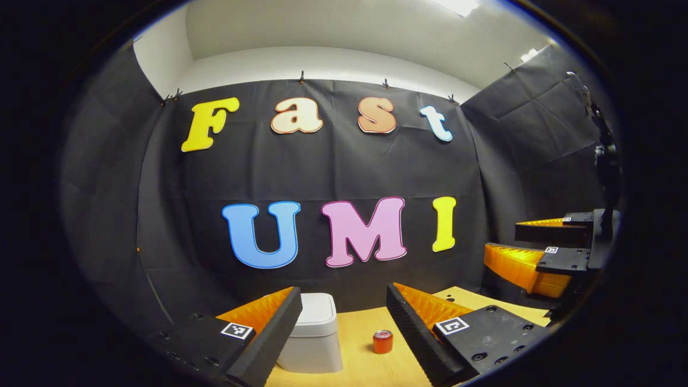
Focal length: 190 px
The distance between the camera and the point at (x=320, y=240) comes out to 742 mm.
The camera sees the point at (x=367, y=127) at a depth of 859 mm.
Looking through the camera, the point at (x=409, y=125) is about 881 mm away.
